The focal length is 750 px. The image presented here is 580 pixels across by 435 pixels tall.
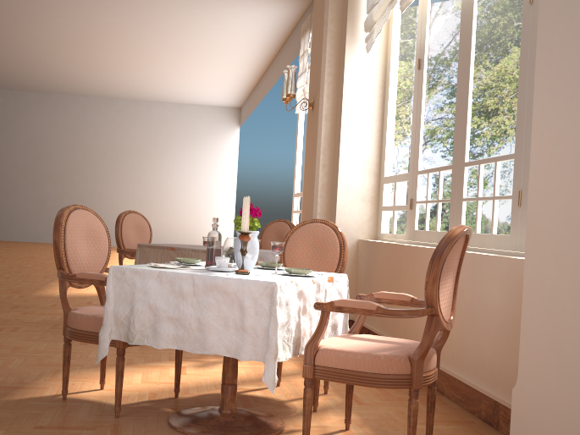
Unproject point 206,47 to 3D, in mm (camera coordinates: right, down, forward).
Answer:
(-1526, -3088, 13618)

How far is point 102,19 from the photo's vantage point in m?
12.0

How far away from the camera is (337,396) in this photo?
397 centimetres

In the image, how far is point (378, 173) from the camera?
20.4ft

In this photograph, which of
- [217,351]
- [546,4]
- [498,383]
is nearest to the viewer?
[546,4]

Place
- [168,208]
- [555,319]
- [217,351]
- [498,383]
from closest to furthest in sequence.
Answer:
[555,319], [217,351], [498,383], [168,208]

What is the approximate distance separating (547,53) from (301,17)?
30.1ft

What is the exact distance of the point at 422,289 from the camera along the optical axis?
4.60 metres

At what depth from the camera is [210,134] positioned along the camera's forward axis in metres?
20.5

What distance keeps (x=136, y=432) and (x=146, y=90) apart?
53.3 ft

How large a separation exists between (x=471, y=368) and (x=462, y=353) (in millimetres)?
130

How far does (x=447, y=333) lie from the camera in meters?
3.05

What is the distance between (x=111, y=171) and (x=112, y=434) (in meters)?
17.7

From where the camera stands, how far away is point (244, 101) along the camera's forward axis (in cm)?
1948

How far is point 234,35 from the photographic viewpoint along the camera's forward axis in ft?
41.5

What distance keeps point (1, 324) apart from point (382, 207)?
3.11m

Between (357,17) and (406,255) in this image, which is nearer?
(406,255)

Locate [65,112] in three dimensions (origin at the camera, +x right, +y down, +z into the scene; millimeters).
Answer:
(-6003, -2797, 19896)

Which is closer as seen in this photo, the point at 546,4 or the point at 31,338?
the point at 546,4

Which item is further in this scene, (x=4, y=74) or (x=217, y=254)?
(x=4, y=74)

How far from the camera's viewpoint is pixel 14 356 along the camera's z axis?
4.47m

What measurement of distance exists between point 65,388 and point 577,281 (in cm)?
238

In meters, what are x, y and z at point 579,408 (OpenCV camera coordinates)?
(0.83, 0.55, 2.19)
